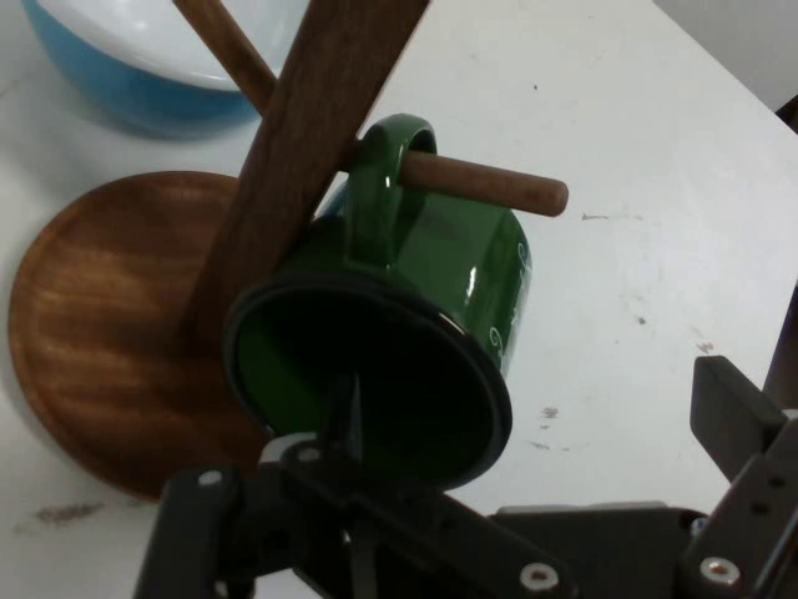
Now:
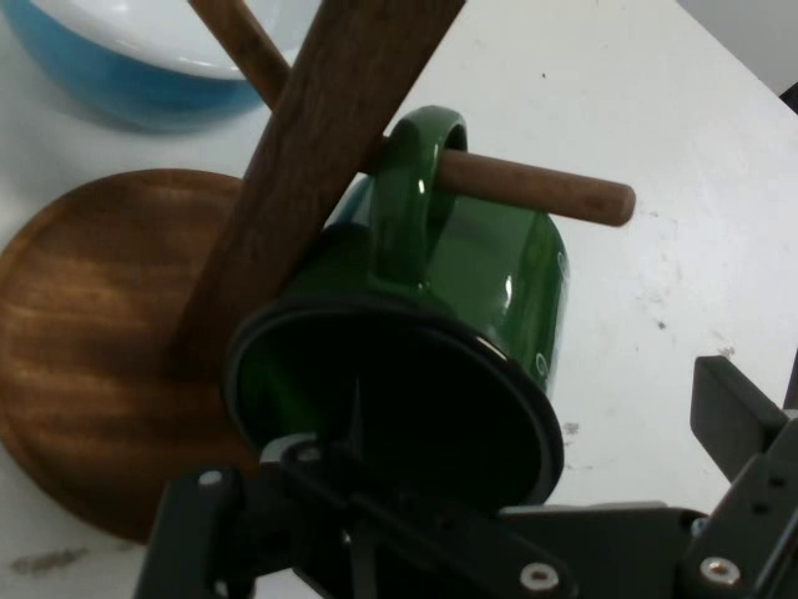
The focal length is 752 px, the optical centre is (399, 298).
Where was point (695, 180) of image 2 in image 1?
[680, 186]
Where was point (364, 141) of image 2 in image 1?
[338, 142]
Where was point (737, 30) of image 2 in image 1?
[736, 43]
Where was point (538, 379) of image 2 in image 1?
[491, 351]
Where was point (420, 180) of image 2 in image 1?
[387, 176]
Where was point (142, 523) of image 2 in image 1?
[153, 479]
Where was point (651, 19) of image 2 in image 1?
[643, 33]
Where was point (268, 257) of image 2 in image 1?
[262, 245]
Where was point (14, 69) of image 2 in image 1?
[44, 81]
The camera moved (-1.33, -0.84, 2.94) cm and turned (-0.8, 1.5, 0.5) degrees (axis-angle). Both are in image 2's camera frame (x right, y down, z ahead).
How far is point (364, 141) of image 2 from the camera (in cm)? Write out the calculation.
In image 1: (338, 142)
Lens distortion: small
Without the rotation = (338, 142) rotated by (0.8, -1.5, -0.5) degrees = (317, 131)
Disparity in x = 317 − 364 = -47 px
Pixels from centre = 317 − 399 = -82 px
Depth = (focal length × move right − pixels from centre × move ahead) ÷ disparity = (752 × (-1.33) − (-82) × 2.94) ÷ (-47) = (-1000.16 − (-241.08)) ÷ (-47) = -759.08 ÷ (-47) = 16.2 cm
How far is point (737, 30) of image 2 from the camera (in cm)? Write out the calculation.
In image 1: (736, 43)
Lens distortion: small
Without the rotation = (736, 43) rotated by (0.8, -1.5, -0.5) degrees = (712, 31)
Disparity in x = 712 − 737 = -25 px
Pixels from centre = 712 − 399 = 313 px
Depth = (focal length × move right − pixels from centre × move ahead) ÷ disparity = (752 × (-1.33) − 313 × 2.94) ÷ (-25) = (-1000.16 − 920.22) ÷ (-25) = -1920.38 ÷ (-25) = 76.8 cm
